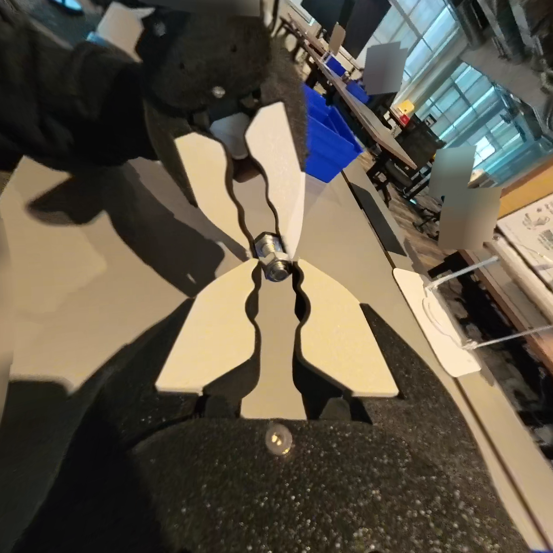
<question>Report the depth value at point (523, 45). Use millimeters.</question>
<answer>about 4619 millimeters</answer>
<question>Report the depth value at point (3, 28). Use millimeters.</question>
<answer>about 184 millimeters</answer>
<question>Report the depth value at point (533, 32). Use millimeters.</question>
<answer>about 4022 millimeters</answer>
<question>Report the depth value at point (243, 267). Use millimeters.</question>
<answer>about 114 millimeters</answer>
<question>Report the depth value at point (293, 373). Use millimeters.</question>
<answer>about 77 millimeters</answer>
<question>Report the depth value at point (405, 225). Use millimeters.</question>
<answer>about 3593 millimeters</answer>
